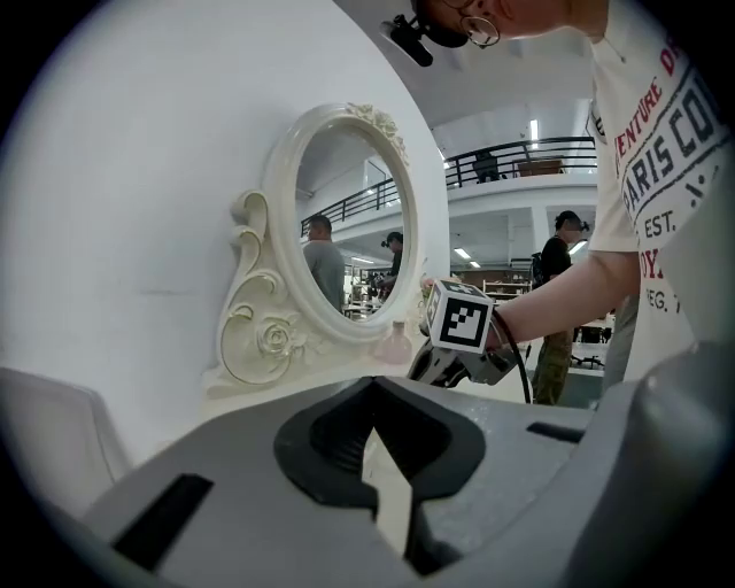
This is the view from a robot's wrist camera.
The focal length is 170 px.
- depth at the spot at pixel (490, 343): 0.21 m
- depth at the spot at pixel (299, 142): 0.26 m
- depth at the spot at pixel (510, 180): 2.12 m
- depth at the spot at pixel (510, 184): 2.12 m
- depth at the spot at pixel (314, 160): 0.32 m
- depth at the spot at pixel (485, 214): 2.62 m
